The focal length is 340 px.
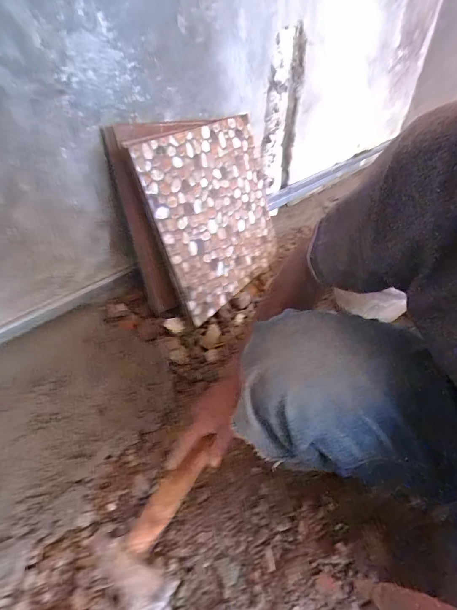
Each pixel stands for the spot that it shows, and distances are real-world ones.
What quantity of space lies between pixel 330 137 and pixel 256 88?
20.91 inches

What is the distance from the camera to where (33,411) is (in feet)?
1.972

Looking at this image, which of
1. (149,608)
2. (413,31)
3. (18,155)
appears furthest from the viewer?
(413,31)

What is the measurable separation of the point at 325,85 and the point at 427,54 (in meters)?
0.817

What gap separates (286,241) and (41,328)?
750 millimetres

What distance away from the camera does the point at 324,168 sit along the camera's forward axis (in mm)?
1351

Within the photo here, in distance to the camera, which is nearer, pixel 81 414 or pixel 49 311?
pixel 81 414

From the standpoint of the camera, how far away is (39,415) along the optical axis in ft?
1.958

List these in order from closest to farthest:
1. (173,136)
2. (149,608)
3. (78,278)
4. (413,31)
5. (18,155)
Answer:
(149,608)
(18,155)
(173,136)
(78,278)
(413,31)

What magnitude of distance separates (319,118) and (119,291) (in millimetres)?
928

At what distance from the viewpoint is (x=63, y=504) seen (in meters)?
0.505

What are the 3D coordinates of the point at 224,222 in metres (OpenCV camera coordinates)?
(-0.011, -0.199, 0.818)

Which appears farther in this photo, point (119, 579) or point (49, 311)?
point (49, 311)

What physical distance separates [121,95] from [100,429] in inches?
24.81

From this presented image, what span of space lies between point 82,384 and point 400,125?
1.842 metres

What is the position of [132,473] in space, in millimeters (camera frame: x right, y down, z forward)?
(-161, 281, 562)

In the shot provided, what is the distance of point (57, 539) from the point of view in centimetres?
49.3

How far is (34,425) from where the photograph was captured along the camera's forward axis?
581 mm

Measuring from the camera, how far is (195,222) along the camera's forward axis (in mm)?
747

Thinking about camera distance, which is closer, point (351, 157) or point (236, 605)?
point (236, 605)

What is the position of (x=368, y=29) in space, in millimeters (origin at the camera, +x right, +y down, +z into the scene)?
(479, -945, 1153)

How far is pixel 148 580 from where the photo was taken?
16.74 inches

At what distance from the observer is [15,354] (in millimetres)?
686
